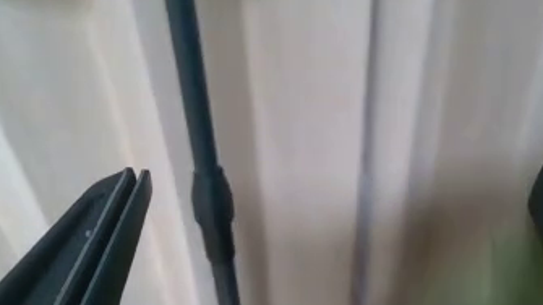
Compute the depth of the spot at pixel [368, 41] in camera coordinates. [m]

0.534 meters

Find the distance between the spot at pixel [269, 296] and the camera. [m]

0.861 meters

What is the depth value of the spot at pixel [431, 176] in m?

0.656 meters

